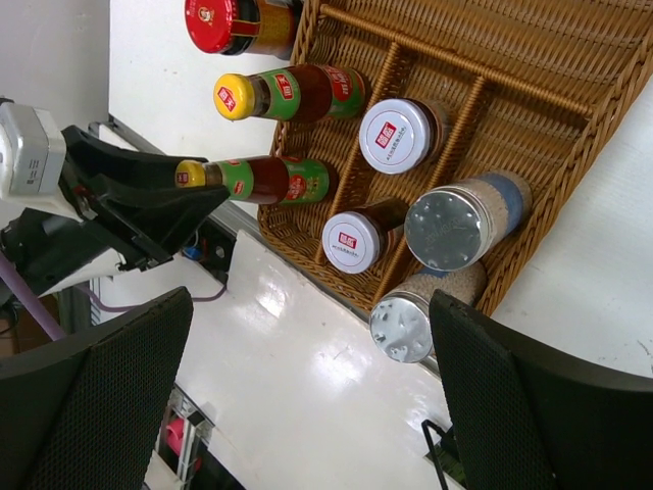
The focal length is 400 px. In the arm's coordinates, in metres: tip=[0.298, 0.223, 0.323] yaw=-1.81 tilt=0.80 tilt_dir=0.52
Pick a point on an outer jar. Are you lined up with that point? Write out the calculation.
Outer jar: pixel (459, 219)
Where the gripper would land if it went straight down: (450, 213)
Gap right in the picture ≈ 0.007 m
Gap up in the picture ≈ -0.003 m
Picture right, in the arm's axes = (cos(yaw), sin(yaw)) = (cos(-1.81), sin(-1.81)) = (-0.237, -0.972)
Picture up, in the arm's axes = (-sin(yaw), cos(yaw)) = (0.972, -0.237)
Move = gap right × picture right + gap up × picture up = 0.007 × (-0.237, -0.972) + (-0.003) × (0.972, -0.237) = (-0.005, -0.006) m
New position = tip + move = (0.298, 0.223) + (-0.005, -0.006) = (0.293, 0.217) m
Length of the move = √((-0.005)² + (-0.006)²) = 0.008 m
Lined up (within 0.02 m)? 0.008 < 0.02, so yes
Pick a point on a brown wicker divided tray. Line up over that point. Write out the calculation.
Brown wicker divided tray: pixel (549, 61)
Where the gripper would land if it went straight down: (450, 213)
Gap right in the picture ≈ 0.023 m
Gap up in the picture ≈ 0.104 m
Picture right, in the arm's axes = (cos(yaw), sin(yaw)) = (cos(-1.81), sin(-1.81)) = (-0.237, -0.972)
Picture up, in the arm's axes = (-sin(yaw), cos(yaw)) = (0.972, -0.237)
Move = gap right × picture right + gap up × picture up = 0.023 × (-0.237, -0.972) + 0.104 × (0.972, -0.237) = (0.096, -0.047) m
New position = tip + move = (0.298, 0.223) + (0.096, -0.047) = (0.394, 0.176) m
Length of the move = √(0.096² + (-0.047)²) = 0.107 m
Lined up to begin with (within 0.02 m)? 0.107 ≥ 0.02, so no
